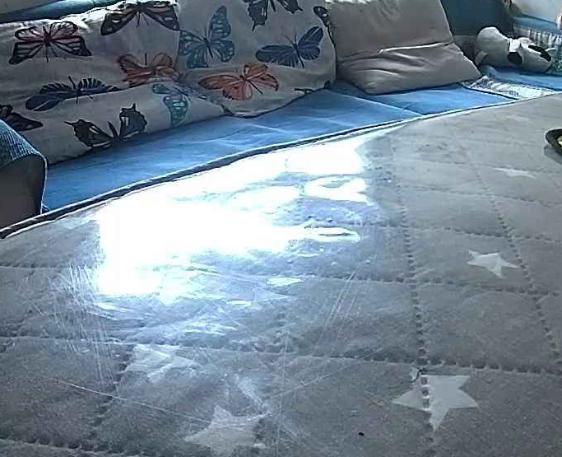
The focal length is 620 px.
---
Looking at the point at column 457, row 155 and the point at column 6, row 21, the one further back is the point at column 6, row 21.
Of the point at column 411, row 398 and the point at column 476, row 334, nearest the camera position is the point at column 411, row 398.
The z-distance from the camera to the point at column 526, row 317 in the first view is 24.2cm.
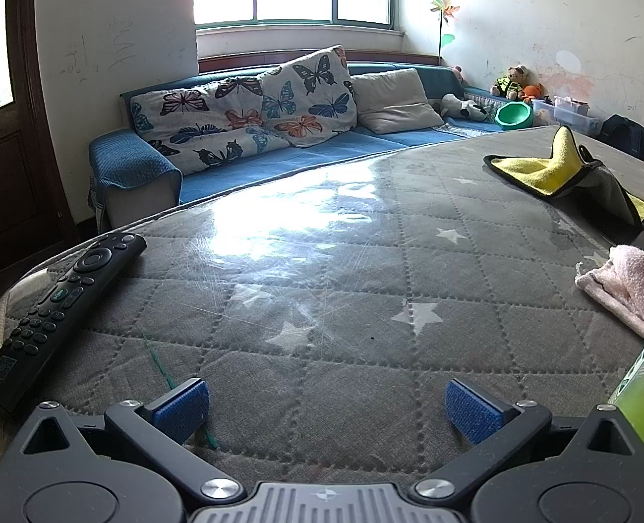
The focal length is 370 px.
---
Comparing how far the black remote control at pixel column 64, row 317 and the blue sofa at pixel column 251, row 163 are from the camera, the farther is the blue sofa.
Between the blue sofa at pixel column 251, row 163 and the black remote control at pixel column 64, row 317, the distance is 136.8cm.
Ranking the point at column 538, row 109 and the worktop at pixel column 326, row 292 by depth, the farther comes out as the point at column 538, row 109.
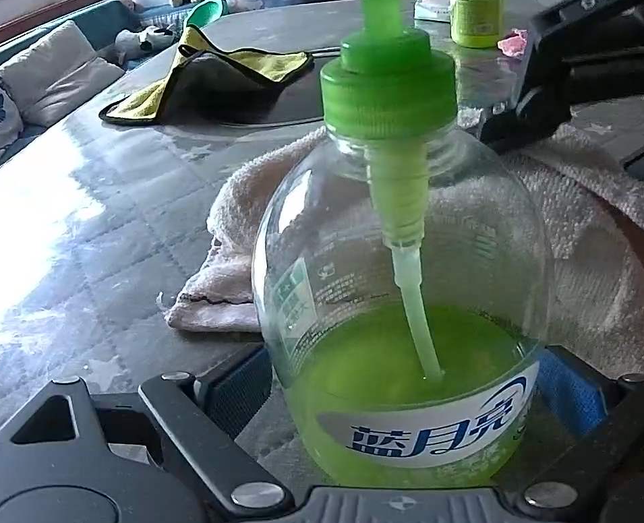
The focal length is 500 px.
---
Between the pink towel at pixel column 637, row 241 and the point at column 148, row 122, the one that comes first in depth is the pink towel at pixel column 637, row 241.
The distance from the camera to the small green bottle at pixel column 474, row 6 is 50.9cm.
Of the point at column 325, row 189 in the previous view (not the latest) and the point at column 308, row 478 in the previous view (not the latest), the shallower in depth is the point at column 308, row 478 in the previous view (not the latest).
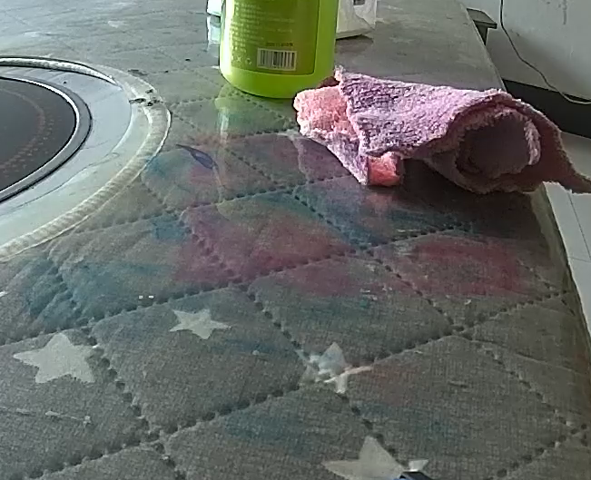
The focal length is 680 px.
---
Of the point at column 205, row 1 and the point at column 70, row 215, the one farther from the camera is the point at column 205, row 1.
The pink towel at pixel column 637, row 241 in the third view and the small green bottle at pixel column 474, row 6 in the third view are 46.7cm apart.
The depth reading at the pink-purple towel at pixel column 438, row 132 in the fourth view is 28.1cm.
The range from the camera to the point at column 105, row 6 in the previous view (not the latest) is 229.7cm.
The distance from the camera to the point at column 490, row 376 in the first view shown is 20.6cm.
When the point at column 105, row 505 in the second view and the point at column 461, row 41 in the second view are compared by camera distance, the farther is the point at column 461, row 41 in the second view.
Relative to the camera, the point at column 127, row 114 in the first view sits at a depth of 154.4cm.
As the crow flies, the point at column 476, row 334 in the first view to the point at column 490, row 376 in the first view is 2.7cm.
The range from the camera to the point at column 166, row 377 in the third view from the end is 15.4cm.
